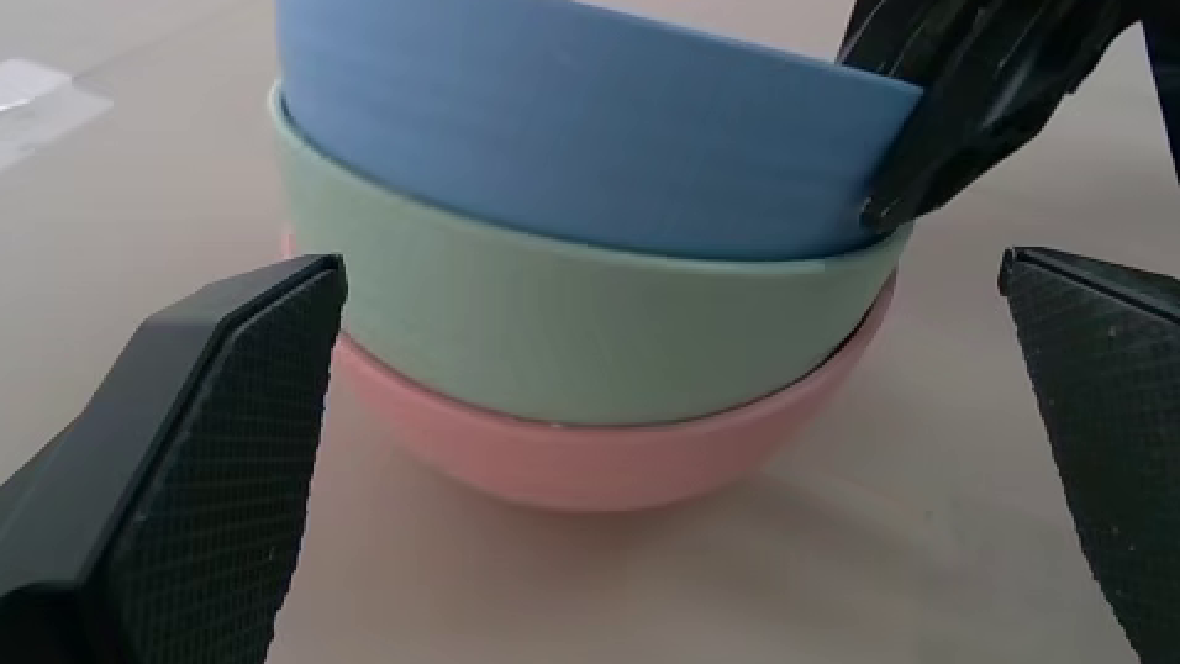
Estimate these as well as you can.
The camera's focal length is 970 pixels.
> How long is the blue bowl at <507, 107>, as best you can tell?
approximately 10.6 cm
> What's the depth to the green bowl at <519, 324>?
approximately 16.5 cm
> Where along the depth axis is the pink bowl at <569, 467>, counting from the camera?
approximately 18.1 cm
> What's the distance from my viewpoint to the blue bowl at <507, 107>?
approximately 14.8 cm
